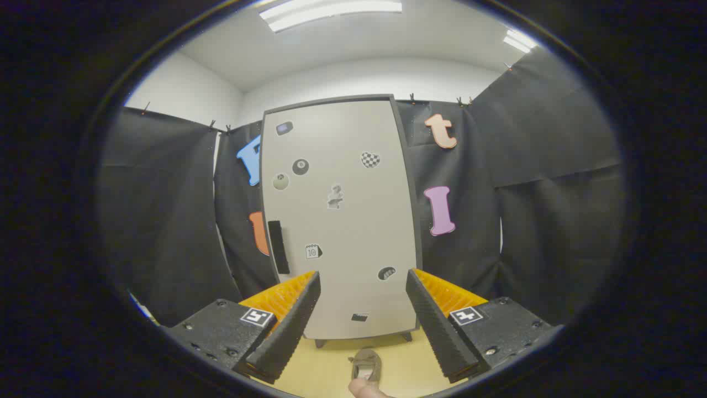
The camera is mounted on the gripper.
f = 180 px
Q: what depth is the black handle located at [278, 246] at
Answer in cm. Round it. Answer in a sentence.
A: From the look of it, the black handle located at [278, 246] is 38 cm from the camera.
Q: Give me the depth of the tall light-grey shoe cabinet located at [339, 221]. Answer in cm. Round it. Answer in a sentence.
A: From the look of it, the tall light-grey shoe cabinet located at [339, 221] is 40 cm from the camera.
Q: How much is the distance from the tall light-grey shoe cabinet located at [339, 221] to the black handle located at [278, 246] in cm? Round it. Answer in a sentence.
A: The tall light-grey shoe cabinet located at [339, 221] and the black handle located at [278, 246] are 16 cm apart.
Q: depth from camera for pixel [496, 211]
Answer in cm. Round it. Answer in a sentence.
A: In camera coordinates, pixel [496, 211] has a depth of 83 cm.
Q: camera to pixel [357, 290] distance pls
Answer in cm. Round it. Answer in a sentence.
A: The distance between the lens and pixel [357, 290] is 39 cm.
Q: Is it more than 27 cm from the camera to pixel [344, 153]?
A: Yep
